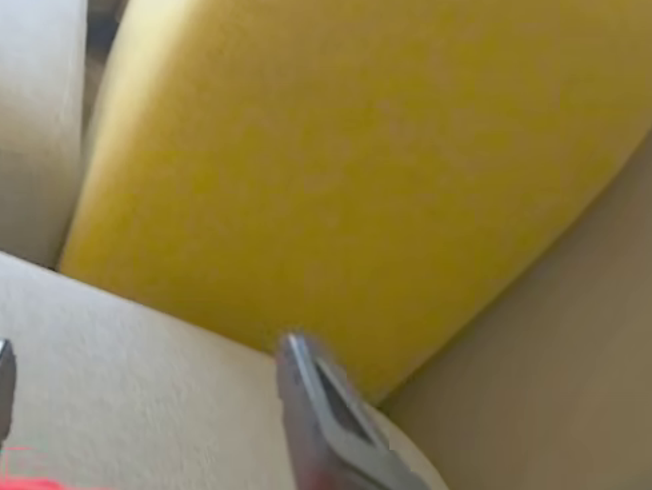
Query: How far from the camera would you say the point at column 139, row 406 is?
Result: Roughly 0.321 m
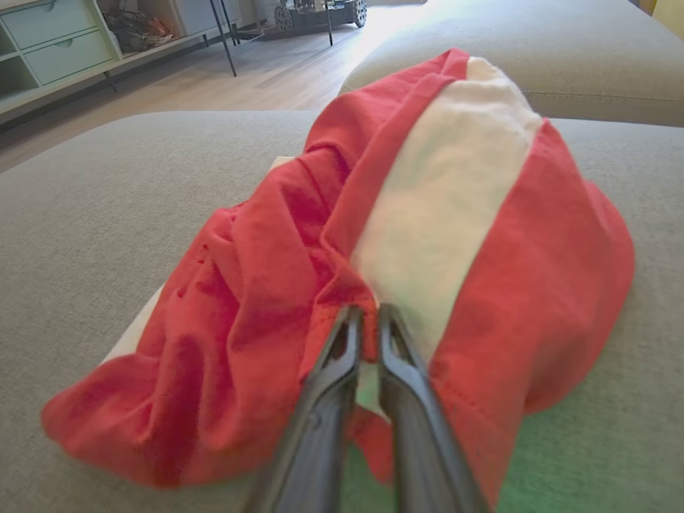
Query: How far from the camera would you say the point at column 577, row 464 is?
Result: Roughly 0.100 m
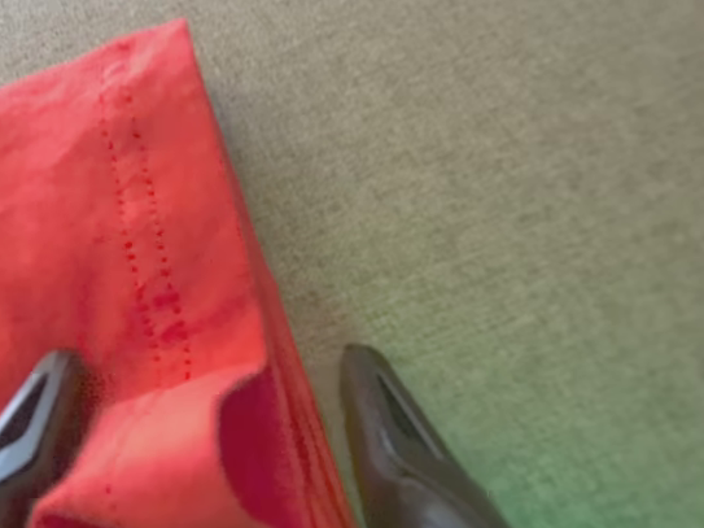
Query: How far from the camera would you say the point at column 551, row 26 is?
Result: Roughly 0.124 m
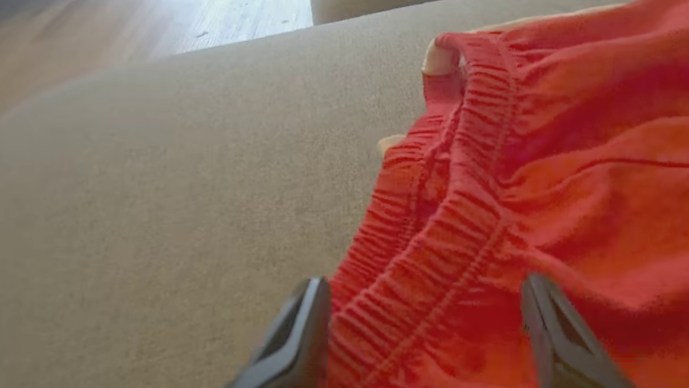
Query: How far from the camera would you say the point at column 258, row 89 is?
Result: Roughly 0.288 m
